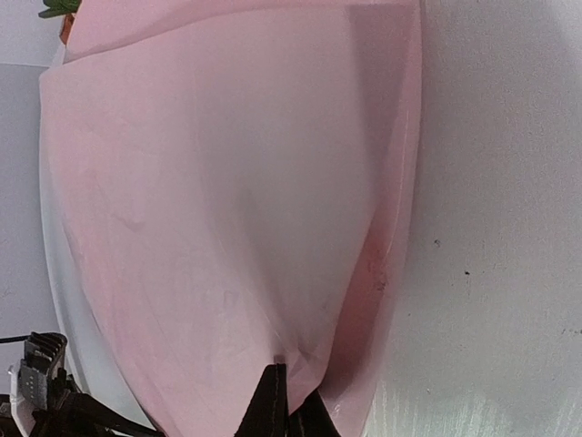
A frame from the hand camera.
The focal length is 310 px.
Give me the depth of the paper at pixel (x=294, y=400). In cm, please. 7.4 cm
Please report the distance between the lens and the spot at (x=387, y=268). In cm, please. 9.8 cm
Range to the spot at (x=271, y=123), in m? 0.119 m
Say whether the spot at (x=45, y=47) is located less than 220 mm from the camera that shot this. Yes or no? No
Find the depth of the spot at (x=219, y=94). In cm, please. 13.4 cm
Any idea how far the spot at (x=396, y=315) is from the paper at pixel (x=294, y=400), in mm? 44 mm
